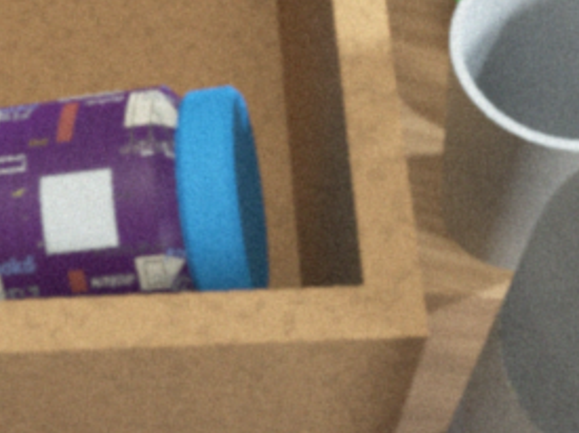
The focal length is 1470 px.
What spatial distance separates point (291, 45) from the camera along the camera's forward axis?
53.7cm

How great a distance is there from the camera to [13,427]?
39.4cm

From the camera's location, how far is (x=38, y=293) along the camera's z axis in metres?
0.380

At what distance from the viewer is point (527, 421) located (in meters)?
0.369

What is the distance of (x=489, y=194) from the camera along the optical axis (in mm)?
503

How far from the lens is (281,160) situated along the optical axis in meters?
0.568
